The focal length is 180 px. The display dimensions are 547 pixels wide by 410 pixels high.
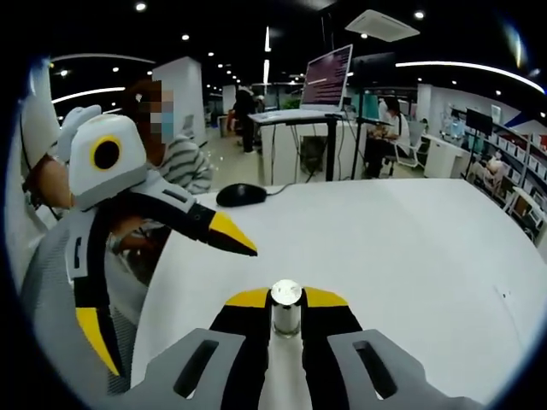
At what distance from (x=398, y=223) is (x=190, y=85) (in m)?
4.427

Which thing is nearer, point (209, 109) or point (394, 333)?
point (394, 333)

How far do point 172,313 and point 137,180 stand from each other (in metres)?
0.160

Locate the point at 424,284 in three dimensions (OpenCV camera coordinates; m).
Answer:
(0.205, 0.108, 0.185)

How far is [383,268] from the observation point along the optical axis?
8.75 inches

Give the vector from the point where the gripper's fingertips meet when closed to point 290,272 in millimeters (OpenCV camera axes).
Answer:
(7, 21, 104)

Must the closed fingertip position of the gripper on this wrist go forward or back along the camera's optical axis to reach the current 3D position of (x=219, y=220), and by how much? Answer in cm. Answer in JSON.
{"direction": "forward", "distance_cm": 2.1}

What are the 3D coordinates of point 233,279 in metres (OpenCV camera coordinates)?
(-0.063, 0.092, 0.218)

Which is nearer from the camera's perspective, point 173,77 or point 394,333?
point 394,333

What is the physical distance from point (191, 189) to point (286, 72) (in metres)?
5.352

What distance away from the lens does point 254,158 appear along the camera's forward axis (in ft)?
10.051

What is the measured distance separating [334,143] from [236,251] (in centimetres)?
68.3

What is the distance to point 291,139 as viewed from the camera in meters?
1.792

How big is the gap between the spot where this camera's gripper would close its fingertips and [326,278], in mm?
112

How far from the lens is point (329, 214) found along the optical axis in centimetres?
34.0

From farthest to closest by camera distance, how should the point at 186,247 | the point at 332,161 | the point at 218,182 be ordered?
the point at 218,182 > the point at 332,161 > the point at 186,247

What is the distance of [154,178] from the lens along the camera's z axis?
0.462ft

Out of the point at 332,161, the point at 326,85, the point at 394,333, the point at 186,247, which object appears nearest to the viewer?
the point at 394,333

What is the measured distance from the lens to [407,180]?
1.596 feet

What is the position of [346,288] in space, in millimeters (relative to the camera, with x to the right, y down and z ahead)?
(81, 100, 203)

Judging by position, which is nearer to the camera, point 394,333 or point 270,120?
point 394,333

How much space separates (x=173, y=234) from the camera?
292 mm

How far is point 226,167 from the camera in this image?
2.738m

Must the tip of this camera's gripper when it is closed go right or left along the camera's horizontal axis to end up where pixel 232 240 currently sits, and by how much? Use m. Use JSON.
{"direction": "left", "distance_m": 0.045}

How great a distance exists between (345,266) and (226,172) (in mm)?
2589

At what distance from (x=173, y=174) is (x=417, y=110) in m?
6.420

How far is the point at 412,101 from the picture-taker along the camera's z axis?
3885 millimetres
